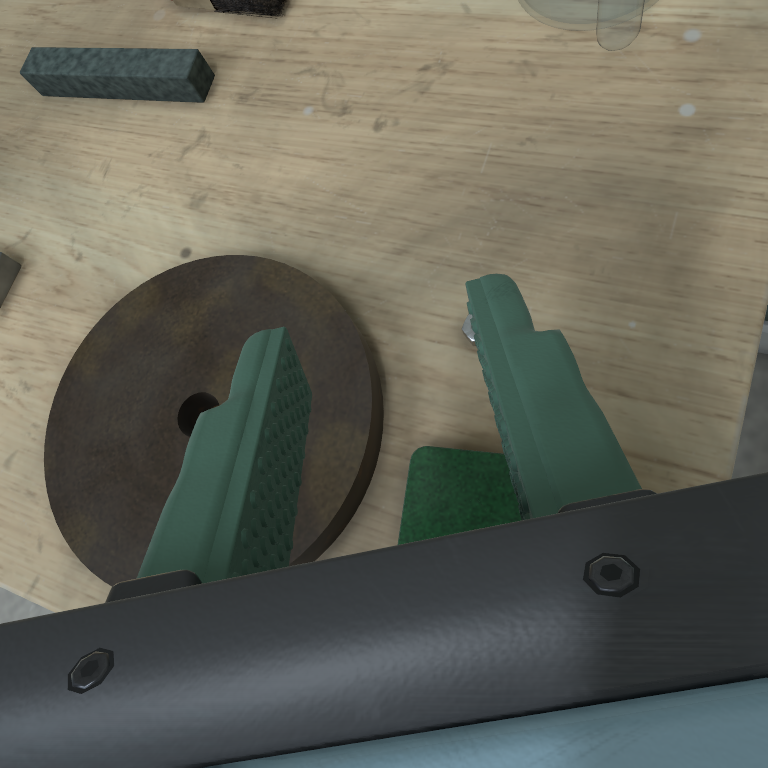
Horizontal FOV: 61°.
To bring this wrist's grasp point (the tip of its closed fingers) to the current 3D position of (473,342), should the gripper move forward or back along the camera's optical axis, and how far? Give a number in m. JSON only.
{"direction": "forward", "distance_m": 0.196}

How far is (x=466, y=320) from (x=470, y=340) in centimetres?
1.2

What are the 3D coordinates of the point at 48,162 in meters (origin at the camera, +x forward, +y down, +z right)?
(0.486, -0.165, -0.249)

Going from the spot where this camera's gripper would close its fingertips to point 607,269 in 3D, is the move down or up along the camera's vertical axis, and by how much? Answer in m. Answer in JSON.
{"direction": "up", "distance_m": 0.051}

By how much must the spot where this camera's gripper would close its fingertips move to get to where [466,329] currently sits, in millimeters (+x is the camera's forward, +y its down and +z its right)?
(198, -19, 44)

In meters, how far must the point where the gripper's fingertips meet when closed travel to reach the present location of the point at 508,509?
0.164

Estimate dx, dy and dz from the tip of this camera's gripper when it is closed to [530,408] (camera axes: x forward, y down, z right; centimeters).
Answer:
(-5.2, 1.4, 2.2)

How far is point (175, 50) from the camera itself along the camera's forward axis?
0.453 meters

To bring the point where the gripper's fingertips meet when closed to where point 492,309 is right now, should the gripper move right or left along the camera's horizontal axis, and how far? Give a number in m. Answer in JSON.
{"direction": "right", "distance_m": 0.021}

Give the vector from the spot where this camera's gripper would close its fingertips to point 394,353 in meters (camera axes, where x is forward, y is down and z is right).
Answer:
(0.213, -0.007, 0.006)

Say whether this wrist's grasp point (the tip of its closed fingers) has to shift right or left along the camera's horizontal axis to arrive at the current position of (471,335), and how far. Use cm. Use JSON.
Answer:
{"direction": "right", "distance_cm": 4.6}

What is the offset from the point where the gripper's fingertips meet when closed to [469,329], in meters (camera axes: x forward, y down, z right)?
(0.197, -0.019, 0.046)

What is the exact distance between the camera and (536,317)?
0.351 metres

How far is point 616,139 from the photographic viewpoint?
0.373 metres

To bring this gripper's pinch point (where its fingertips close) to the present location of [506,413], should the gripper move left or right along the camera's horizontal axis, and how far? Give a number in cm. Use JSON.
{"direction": "right", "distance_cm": 1.9}

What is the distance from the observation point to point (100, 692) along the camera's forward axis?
6.2 cm

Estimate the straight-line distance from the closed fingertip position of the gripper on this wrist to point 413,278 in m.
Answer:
0.231

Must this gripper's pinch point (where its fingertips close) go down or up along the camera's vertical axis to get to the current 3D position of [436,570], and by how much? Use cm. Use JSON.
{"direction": "down", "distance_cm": 2.8}
